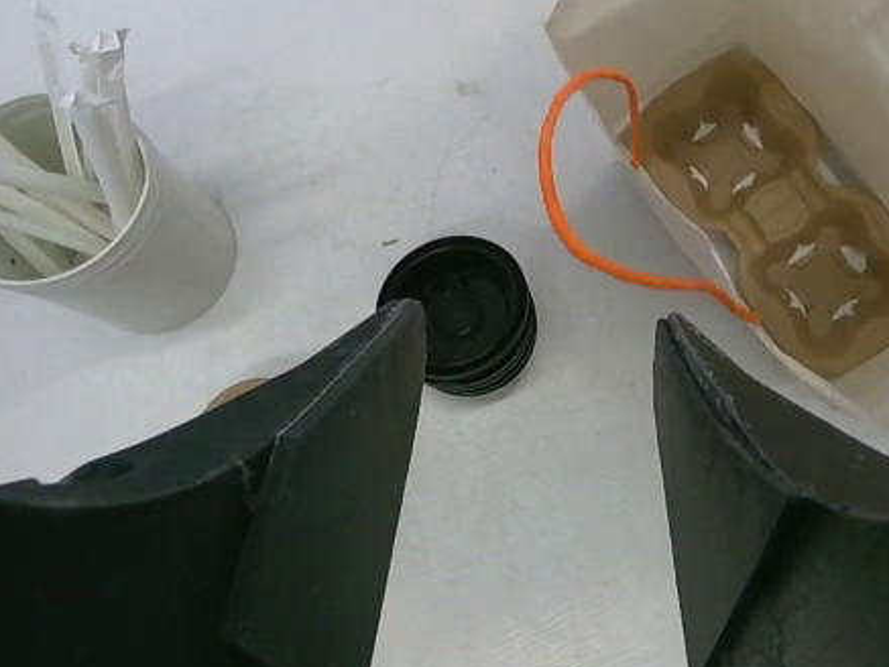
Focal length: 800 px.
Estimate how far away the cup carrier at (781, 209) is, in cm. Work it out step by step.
Real size: about 18.9 cm
Opposite edges: (684, 80), (886, 348)
Apparent size = sqrt((886 - 684)^2 + (348 - 80)^2) = 336 px
Depth = focal length * real size / apparent size = 800 * 18.9 / 336 = 45.0 cm
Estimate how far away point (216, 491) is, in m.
0.066
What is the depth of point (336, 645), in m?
0.096
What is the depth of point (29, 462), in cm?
50.2
